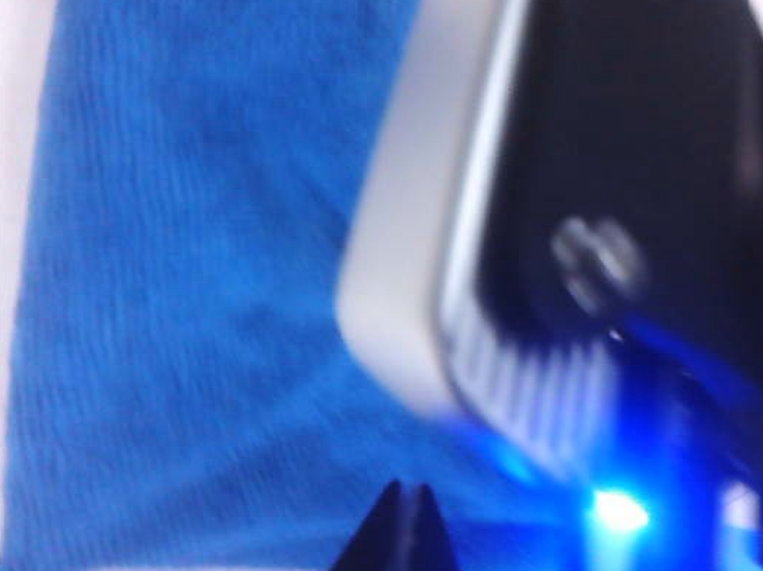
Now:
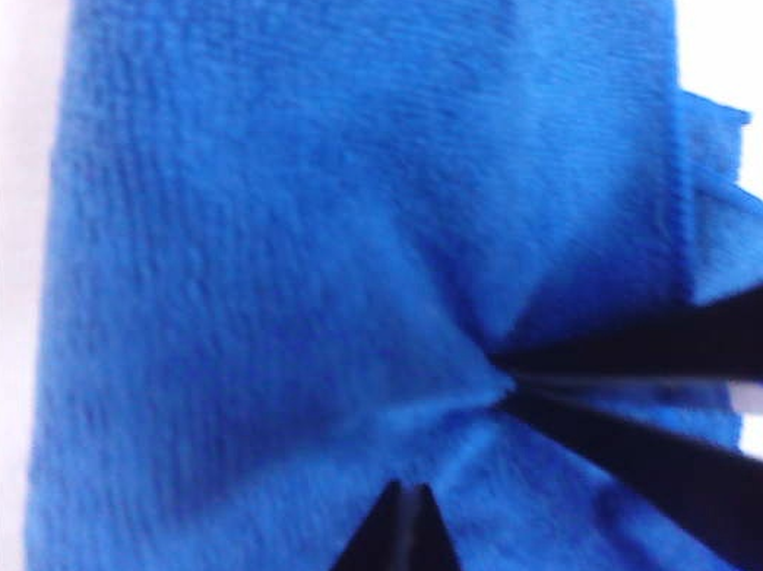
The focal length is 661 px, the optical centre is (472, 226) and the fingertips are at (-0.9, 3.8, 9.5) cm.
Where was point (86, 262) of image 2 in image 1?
[58, 159]
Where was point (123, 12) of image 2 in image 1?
out of view
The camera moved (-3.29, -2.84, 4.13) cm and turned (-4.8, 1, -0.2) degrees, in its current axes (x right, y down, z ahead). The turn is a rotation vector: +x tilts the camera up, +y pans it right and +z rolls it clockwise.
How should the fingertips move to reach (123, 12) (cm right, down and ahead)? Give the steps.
Same point in image 1: out of view, so can't triangulate
Estimated depth ≈ 9.3 cm
Right of the camera = (x - centre x) * depth / focal length = (123 - 472) * 9.3 / 661 = -4.9 cm
Down from the camera = (y - centre y) * depth / focal length = (12 - 226) * 9.3 / 661 = -3.0 cm
From the fingertips = (right, down, depth) - fingertips = (-4.9, -3.0, 9.3) - (-0.9, 3.8, 9.5) = (-4.0, -6.8, -0.2) cm
If I closed now, would that point be between the fingertips? no
